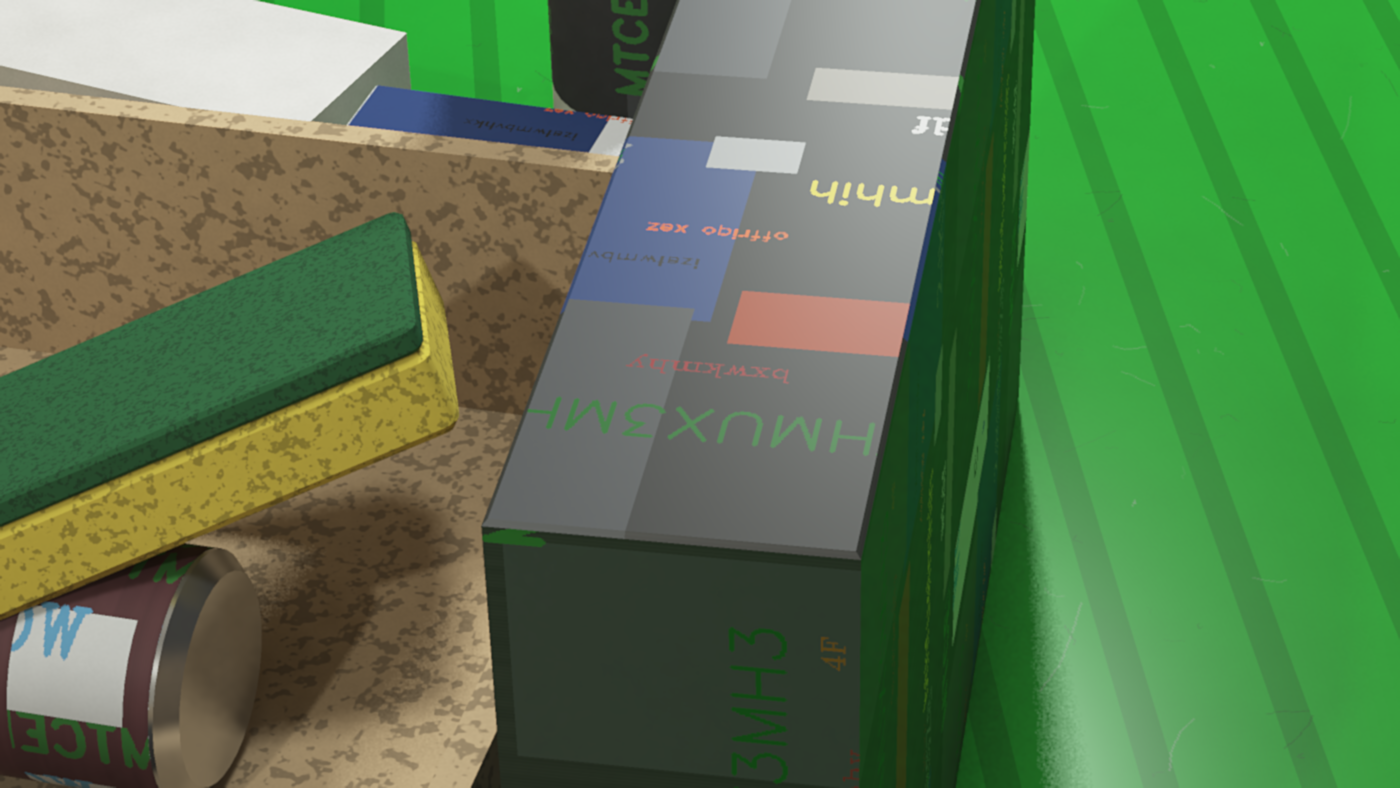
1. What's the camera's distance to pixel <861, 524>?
453 mm
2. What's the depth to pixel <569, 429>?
473 mm
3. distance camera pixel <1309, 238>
856 mm
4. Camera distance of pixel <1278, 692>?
707 mm
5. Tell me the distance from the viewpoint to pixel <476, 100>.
787 mm
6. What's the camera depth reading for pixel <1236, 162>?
888 mm
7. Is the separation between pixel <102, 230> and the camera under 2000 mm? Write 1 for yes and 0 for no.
1
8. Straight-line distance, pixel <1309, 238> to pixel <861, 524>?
429 mm
